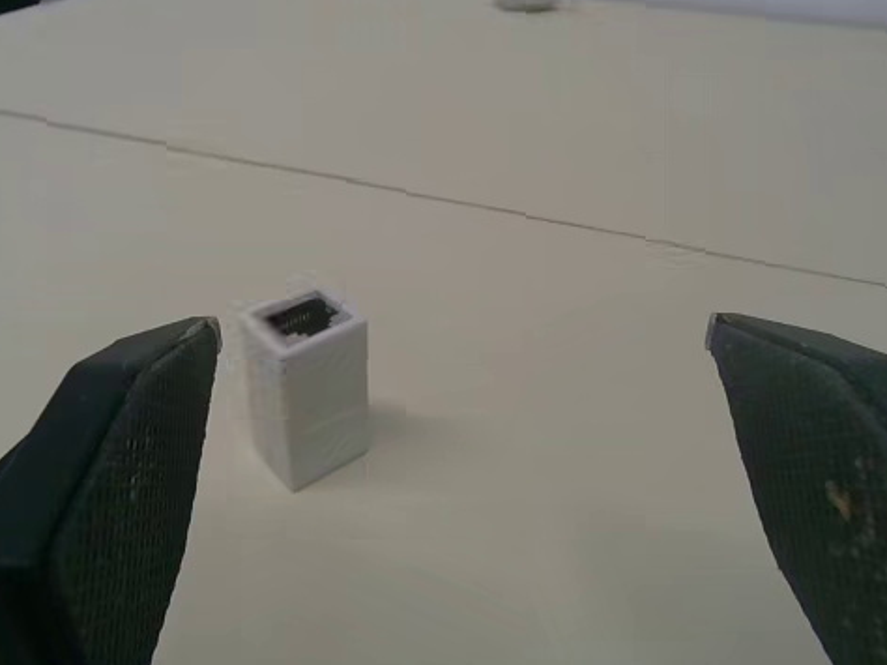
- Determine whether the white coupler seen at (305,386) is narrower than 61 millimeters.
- Yes
